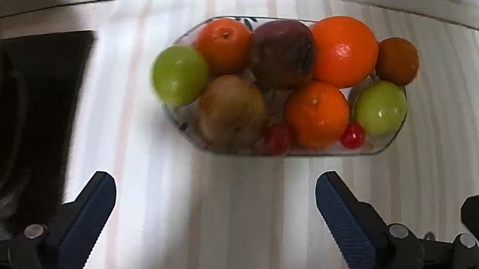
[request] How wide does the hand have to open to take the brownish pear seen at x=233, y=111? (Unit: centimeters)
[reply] Roughly 6.5 centimeters.
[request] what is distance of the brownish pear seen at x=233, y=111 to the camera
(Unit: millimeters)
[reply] Roughly 239 millimeters.
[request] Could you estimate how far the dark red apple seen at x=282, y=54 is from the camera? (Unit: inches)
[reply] Roughly 9.2 inches.
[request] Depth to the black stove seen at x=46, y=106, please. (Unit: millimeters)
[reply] Roughly 307 millimeters.
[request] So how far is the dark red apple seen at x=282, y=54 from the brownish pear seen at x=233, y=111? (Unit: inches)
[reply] Roughly 2.6 inches.
